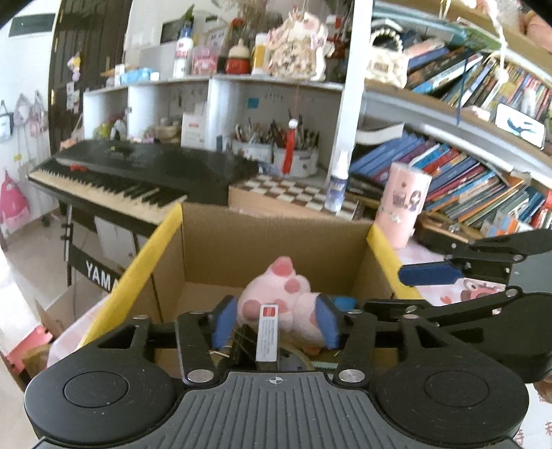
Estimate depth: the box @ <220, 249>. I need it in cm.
31.0 centimeters.

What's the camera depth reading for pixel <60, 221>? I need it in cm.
165.9 centimeters.

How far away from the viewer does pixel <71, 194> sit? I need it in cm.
53.0 centimeters.

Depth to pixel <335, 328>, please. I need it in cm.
9.6 centimeters.

